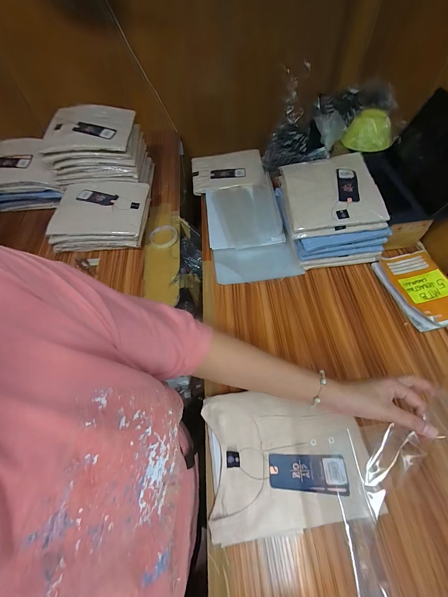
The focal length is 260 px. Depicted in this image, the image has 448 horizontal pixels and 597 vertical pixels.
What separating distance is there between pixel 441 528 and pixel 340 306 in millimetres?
396

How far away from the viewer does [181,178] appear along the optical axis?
1.298 m

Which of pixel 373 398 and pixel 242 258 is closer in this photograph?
pixel 373 398

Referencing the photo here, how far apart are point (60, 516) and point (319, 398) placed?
0.289 m

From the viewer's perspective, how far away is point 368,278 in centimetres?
64.0

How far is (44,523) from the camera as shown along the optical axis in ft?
0.525

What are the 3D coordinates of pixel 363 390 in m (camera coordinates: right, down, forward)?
(0.177, 0.117, 0.329)

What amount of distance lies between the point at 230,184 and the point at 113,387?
82.6cm

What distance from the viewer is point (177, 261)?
731 millimetres

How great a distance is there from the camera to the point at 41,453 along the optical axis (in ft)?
0.528

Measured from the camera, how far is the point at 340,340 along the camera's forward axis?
1.905ft

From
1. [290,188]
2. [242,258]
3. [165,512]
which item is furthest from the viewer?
[242,258]

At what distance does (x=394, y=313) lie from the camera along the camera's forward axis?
59.6cm

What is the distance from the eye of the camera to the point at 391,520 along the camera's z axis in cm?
43.4

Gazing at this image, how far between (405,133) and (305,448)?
2.760 feet

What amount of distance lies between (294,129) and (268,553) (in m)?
1.013

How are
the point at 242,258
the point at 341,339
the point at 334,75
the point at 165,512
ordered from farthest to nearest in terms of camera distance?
the point at 334,75
the point at 242,258
the point at 341,339
the point at 165,512

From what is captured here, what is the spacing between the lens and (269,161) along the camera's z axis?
2.924ft

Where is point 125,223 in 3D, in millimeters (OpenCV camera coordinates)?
(-275, -209, 723)

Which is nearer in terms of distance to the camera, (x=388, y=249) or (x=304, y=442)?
(x=304, y=442)

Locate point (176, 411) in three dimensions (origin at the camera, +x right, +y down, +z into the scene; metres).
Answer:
(-0.051, 0.121, 0.277)

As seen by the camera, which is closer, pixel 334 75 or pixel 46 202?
pixel 46 202

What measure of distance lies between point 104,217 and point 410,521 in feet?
3.063
